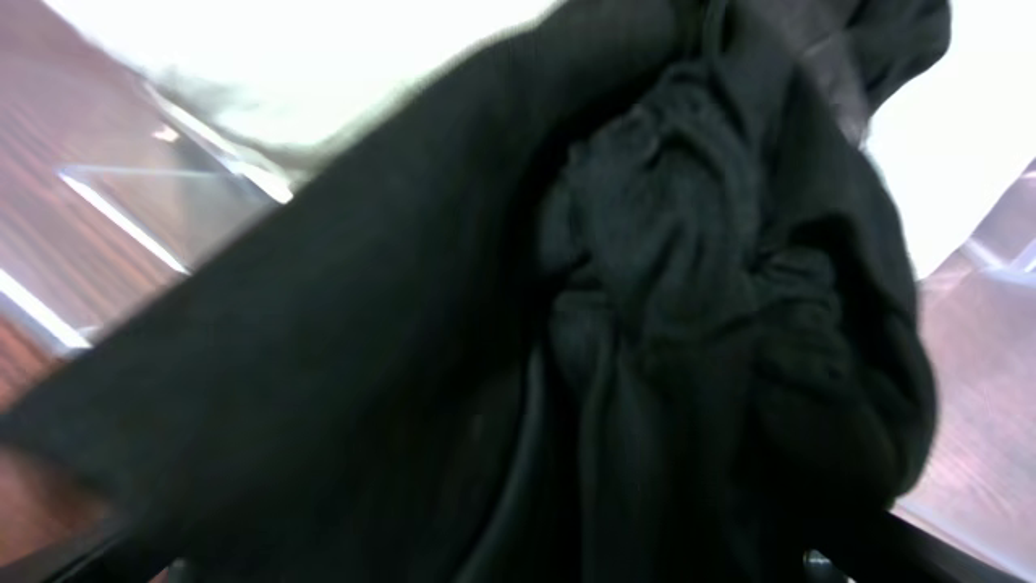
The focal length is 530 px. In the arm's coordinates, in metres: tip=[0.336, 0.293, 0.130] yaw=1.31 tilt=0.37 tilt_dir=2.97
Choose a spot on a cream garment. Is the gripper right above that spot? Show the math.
Cream garment: at (293, 70)
Going straight down, the gripper lands at: (525, 350)
Gap right in the image ≈ -0.063 m
Gap up in the image ≈ 0.091 m
Image right, in the arm's axes = (cos(yaw), sin(yaw)) = (cos(1.31), sin(1.31)) = (0.258, 0.966)
Image up, in the arm's axes = (-sin(yaw), cos(yaw)) = (-0.966, 0.258)
Move = gap right · image right + gap up · image up = -0.063 · (0.258, 0.966) + 0.091 · (-0.966, 0.258) = (-0.104, -0.037) m
New position = tip + move = (0.336, 0.293) + (-0.104, -0.037) = (0.232, 0.256) m
Length of the move = √((-0.104)² + (-0.037)²) = 0.110 m
Lined up (within 0.02 m)? 0.110 ≥ 0.02, so no
